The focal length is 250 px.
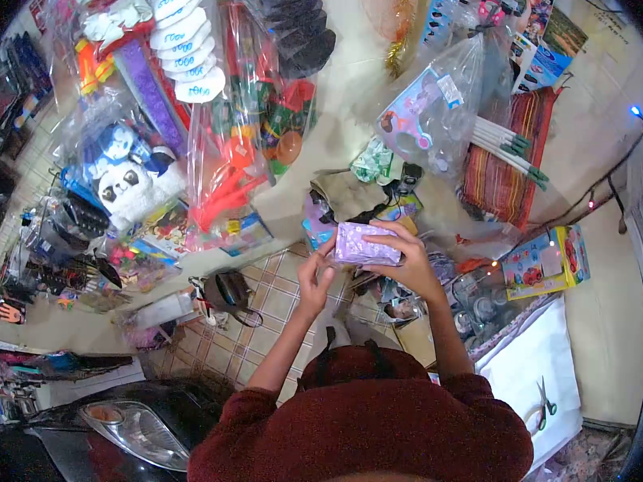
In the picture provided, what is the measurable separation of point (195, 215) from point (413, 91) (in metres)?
0.515

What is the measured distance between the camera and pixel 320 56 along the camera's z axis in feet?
1.162

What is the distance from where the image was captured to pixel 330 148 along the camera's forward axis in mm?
824

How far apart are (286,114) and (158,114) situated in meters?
0.250

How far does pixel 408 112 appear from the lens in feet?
1.454

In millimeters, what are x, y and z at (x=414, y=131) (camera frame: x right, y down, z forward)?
(197, -233, 462)

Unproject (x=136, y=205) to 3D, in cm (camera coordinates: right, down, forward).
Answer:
(-37.5, -7.2, 39.3)

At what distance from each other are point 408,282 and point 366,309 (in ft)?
3.576

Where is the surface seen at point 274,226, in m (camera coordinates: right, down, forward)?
(-0.249, -0.078, 1.286)

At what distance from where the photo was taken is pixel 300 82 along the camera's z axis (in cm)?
38.5

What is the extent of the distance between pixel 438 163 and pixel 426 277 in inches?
11.21

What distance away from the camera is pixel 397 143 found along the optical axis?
1.713ft

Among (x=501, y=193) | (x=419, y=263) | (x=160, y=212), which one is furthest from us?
(x=160, y=212)

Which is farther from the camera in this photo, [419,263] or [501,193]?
[501,193]

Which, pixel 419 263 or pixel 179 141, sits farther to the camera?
pixel 179 141

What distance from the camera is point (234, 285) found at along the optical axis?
1362 millimetres

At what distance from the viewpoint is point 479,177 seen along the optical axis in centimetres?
43.0

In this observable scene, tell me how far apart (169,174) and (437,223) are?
89.1cm

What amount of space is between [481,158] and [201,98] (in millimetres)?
529

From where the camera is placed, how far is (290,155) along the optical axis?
53.2cm

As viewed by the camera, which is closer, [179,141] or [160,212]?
[179,141]

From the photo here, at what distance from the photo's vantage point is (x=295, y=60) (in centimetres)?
32.9

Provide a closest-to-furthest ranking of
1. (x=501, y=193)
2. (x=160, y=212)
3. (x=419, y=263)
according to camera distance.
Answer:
1. (x=419, y=263)
2. (x=501, y=193)
3. (x=160, y=212)
